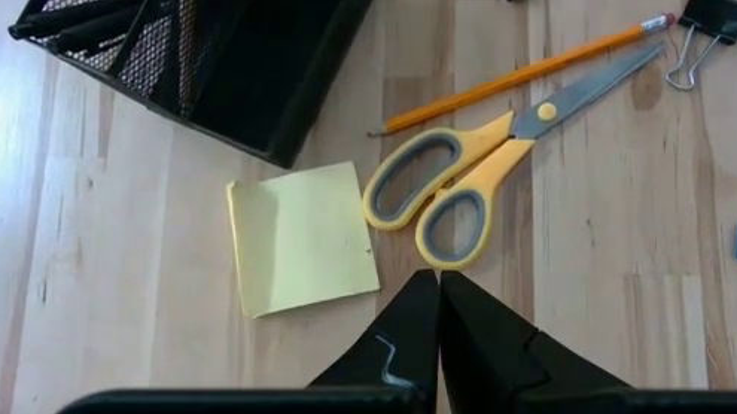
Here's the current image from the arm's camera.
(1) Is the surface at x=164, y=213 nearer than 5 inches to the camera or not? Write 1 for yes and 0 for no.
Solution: 0
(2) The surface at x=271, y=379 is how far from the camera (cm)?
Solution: 27.7 centimeters
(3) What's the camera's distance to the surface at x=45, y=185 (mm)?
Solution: 324 millimeters
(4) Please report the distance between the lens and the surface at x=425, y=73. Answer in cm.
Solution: 28.8 centimeters
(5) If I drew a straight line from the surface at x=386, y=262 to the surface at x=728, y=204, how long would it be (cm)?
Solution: 18.9 centimeters
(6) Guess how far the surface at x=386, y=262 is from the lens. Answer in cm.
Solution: 27.5 centimeters
